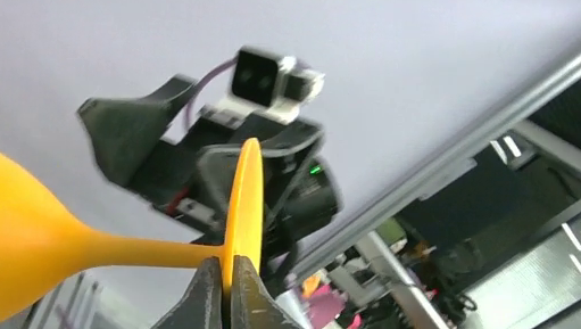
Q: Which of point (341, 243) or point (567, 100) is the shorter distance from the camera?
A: point (341, 243)
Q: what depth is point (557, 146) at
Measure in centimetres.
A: 456.0
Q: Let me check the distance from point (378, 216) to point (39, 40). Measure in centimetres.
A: 57.4
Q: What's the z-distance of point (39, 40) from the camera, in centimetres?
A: 65.3
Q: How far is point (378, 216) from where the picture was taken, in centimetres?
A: 82.1
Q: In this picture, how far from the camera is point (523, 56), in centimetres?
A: 76.5
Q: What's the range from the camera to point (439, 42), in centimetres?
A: 73.8
